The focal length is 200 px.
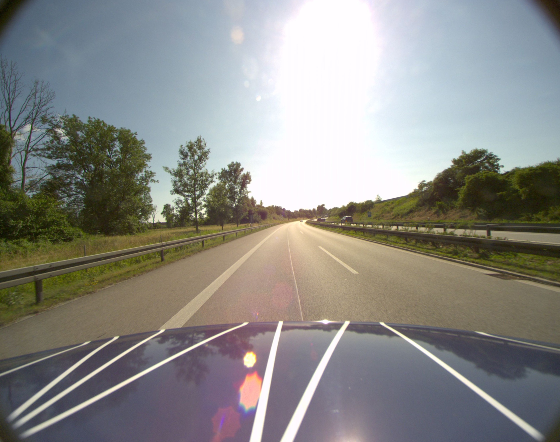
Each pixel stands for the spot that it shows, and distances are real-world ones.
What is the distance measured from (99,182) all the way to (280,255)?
54400 millimetres

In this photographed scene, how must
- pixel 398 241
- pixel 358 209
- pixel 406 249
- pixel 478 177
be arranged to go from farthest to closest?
pixel 358 209 → pixel 478 177 → pixel 398 241 → pixel 406 249

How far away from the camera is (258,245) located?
13262 millimetres

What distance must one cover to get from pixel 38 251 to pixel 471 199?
48.7 meters

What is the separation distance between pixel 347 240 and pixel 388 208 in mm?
44847

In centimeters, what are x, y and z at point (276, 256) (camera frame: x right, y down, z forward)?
(-23, 155, 906)

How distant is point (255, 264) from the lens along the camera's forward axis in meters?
7.58

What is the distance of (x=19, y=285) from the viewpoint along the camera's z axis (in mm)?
3646

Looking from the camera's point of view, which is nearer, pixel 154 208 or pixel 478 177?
pixel 478 177

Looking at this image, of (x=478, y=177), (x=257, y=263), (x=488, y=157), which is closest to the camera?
(x=257, y=263)

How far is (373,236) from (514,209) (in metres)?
19.6

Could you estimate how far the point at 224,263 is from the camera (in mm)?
7972

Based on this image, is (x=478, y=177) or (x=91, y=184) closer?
(x=478, y=177)

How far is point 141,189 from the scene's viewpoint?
48.8 meters

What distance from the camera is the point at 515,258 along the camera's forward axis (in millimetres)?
5327

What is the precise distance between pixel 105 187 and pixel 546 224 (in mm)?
61833

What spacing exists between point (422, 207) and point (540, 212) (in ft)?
63.2

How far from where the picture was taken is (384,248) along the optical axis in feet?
35.8

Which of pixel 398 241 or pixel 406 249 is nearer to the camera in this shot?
pixel 406 249

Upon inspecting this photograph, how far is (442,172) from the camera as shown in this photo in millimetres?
35535

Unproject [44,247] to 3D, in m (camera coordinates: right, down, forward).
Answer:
(-22.20, 2.30, 18.46)

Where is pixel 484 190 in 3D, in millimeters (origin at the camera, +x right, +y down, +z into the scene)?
(25528, -4132, 24633)

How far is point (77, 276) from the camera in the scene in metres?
4.59
